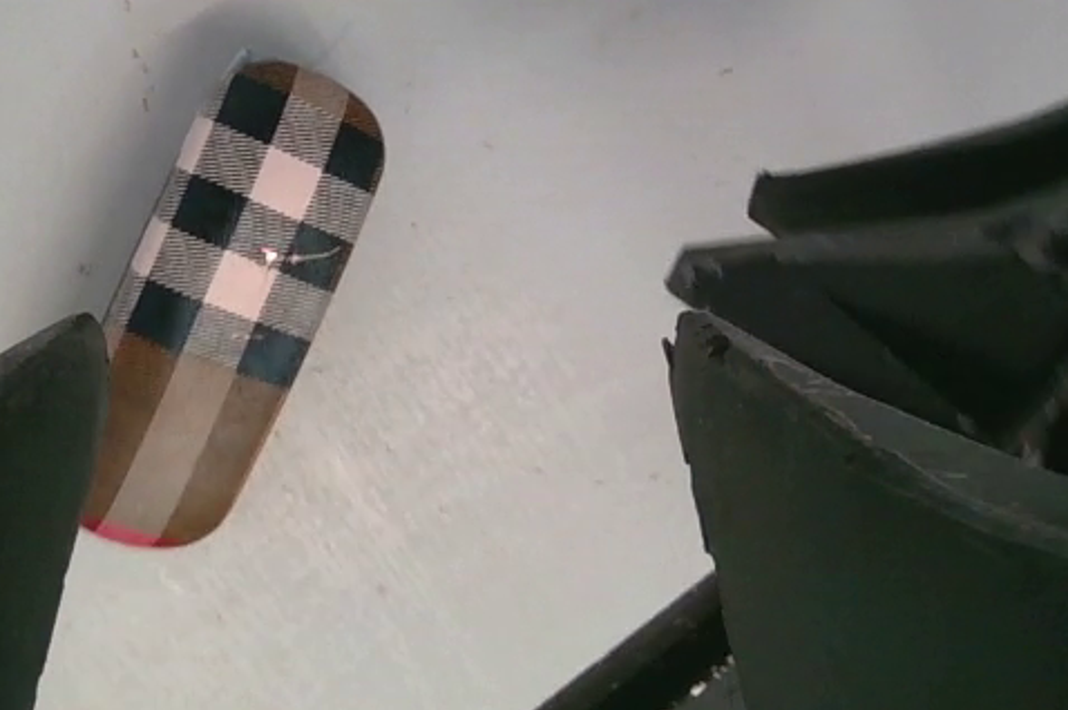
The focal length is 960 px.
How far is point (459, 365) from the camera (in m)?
0.35
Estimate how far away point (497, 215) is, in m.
0.35
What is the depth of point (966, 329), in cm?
19.7
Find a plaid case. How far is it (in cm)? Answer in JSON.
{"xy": [217, 304], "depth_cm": 28.4}
